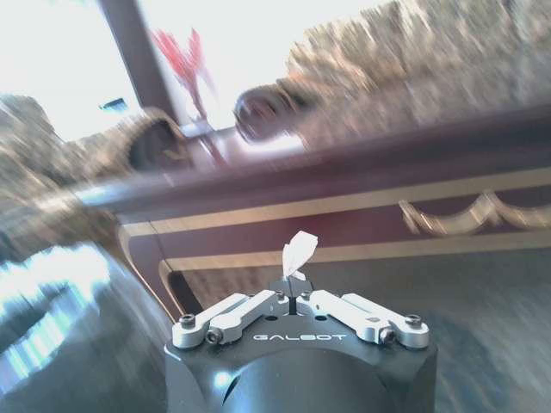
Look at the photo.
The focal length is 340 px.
i need the depth for point (462,202)
A rough figure will do.
366 millimeters
